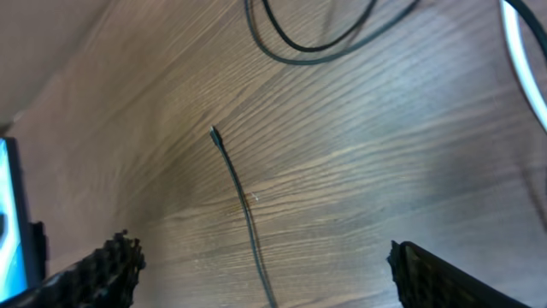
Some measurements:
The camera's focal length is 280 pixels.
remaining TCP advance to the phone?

0.076 m.

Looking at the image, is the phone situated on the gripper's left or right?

Left.

